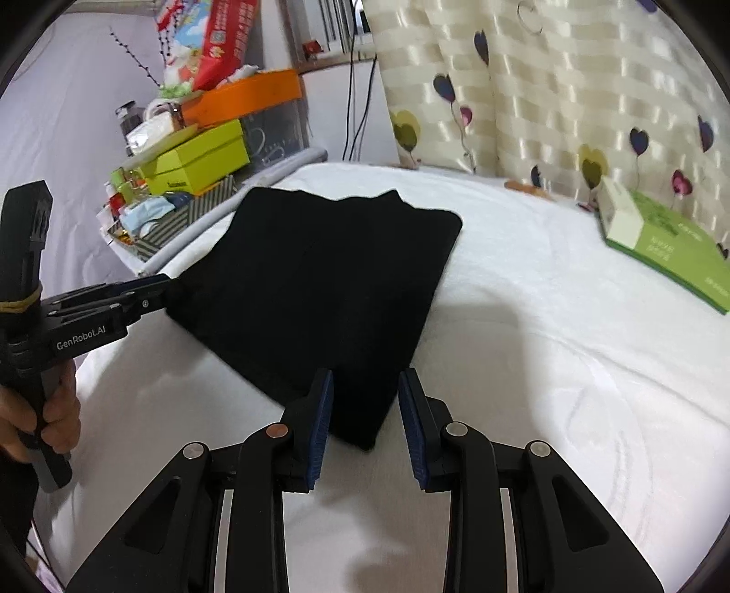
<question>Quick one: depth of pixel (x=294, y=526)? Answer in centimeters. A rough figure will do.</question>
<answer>Looks like 11cm.</answer>
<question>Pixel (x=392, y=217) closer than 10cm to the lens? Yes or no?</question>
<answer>No.</answer>
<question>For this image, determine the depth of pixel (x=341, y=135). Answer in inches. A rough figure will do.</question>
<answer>Around 22in.</answer>
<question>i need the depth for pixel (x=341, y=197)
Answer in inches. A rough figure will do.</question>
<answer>Around 13in.</answer>
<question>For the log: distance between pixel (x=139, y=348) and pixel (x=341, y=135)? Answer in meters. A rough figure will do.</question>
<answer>I'd say 0.57m.</answer>
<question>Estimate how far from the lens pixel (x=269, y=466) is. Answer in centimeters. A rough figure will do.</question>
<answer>Looks like 6cm.</answer>
